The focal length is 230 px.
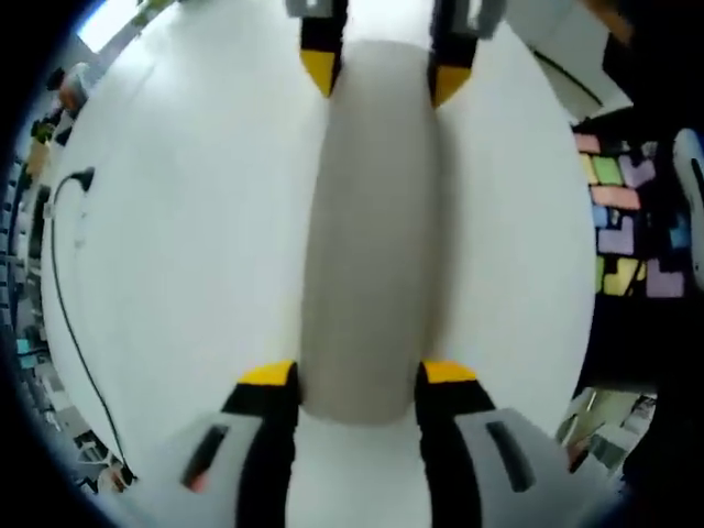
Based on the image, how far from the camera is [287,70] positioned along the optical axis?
13.2cm

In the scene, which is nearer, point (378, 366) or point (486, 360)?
point (378, 366)

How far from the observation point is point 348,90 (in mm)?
96

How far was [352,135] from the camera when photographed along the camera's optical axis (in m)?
0.094

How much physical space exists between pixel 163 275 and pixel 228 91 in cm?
15.7

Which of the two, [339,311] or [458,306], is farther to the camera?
[458,306]

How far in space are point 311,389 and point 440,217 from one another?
0.112 meters

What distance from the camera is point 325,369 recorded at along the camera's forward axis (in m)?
0.089

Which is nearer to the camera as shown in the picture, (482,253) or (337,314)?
(337,314)

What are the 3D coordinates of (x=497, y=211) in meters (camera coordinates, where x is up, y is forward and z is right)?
(0.031, 0.124, 0.088)

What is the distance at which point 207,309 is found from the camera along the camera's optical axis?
121 mm

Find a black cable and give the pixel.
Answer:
[58, 287]

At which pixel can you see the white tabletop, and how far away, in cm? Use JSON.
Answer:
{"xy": [188, 252], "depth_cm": 12.3}

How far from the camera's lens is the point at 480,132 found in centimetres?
12.8

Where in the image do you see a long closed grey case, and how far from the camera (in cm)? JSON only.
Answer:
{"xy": [373, 230], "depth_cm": 9.0}

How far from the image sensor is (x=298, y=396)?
9.2 centimetres

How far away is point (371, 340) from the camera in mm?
88

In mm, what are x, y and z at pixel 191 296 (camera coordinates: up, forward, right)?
(-24, 122, -111)

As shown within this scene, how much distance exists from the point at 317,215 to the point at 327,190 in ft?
0.038

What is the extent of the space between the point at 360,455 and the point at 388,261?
13.8 cm
